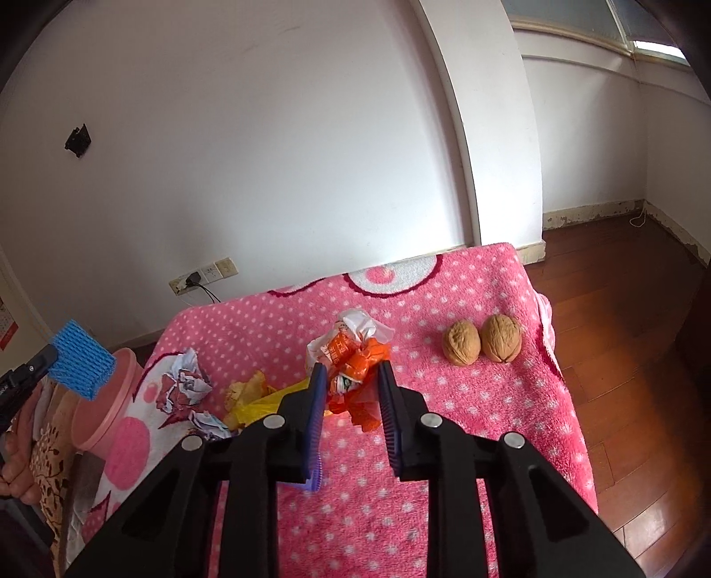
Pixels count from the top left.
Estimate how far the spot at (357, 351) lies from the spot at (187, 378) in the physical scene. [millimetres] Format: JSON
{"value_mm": 228}
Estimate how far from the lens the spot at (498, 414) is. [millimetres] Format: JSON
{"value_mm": 160}
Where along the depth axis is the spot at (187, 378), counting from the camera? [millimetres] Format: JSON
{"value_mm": 251}
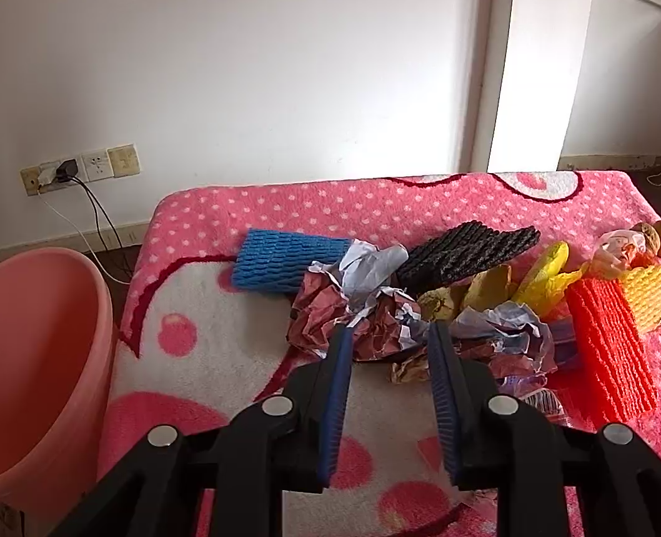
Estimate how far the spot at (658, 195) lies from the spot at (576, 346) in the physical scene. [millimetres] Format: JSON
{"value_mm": 1687}
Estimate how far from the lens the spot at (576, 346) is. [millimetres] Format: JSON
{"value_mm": 174}
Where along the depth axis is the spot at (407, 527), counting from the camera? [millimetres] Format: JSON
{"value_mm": 152}
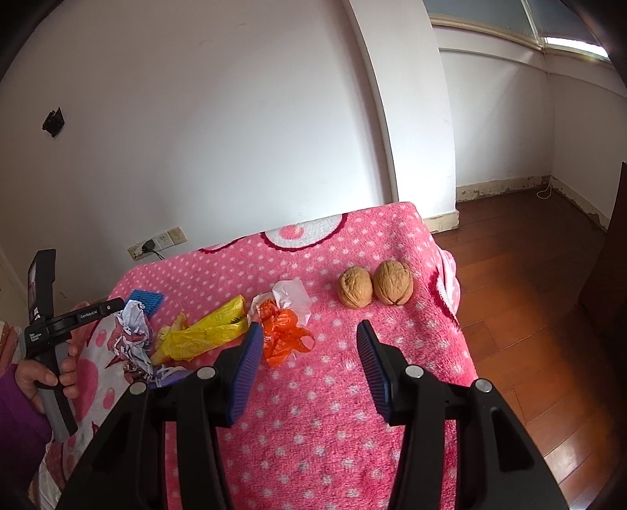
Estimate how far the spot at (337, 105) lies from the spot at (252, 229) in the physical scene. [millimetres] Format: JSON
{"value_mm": 654}
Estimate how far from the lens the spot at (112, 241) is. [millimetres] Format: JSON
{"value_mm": 1044}
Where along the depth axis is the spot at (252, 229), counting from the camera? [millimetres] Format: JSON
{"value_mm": 1080}
